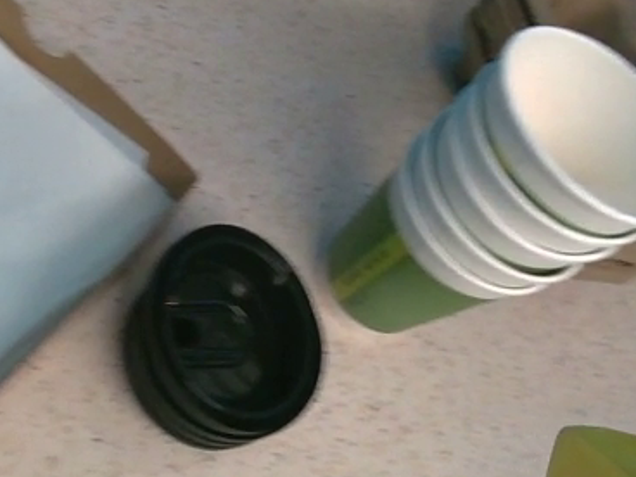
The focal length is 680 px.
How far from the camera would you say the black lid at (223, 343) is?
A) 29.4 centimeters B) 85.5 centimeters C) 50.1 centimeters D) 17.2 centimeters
A
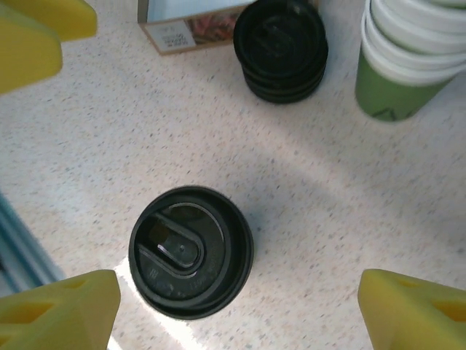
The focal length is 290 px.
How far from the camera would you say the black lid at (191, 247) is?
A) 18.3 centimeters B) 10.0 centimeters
A
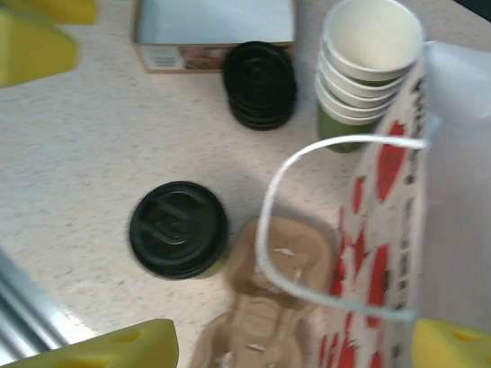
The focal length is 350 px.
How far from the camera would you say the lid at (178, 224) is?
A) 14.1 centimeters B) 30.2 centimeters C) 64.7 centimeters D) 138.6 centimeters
B
